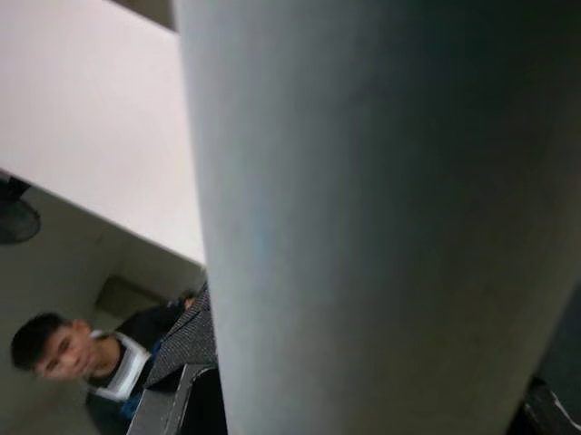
does the camera sit more than 9cm from the leg seen at (381,217)
=> nope
From this vantage point, how far off is the spot at pixel (397,217)?
=> 4.5cm
Does the spot at pixel (546,121) fall at a range of less than 3cm from the camera?
=> nope
Tell which is farther away: the spot at pixel (406,72) or the spot at pixel (273,418).
=> the spot at pixel (273,418)
Depth to the spot at pixel (205,66), please.
=> 4.8cm
